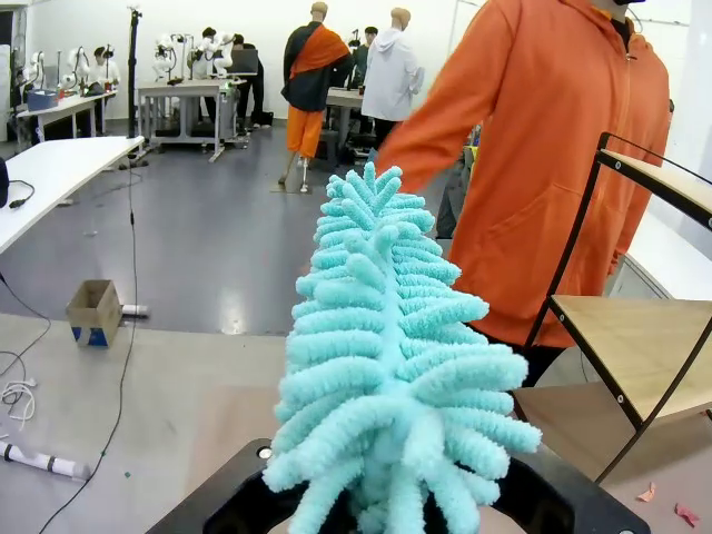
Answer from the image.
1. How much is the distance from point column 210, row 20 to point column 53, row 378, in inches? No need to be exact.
203 inches
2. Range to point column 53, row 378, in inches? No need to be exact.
54 inches
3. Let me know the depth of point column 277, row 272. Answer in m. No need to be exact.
2.37 metres
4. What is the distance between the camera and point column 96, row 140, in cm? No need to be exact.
142 centimetres
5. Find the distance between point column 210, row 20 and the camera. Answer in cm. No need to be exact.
457 centimetres
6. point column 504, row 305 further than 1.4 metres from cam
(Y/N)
N
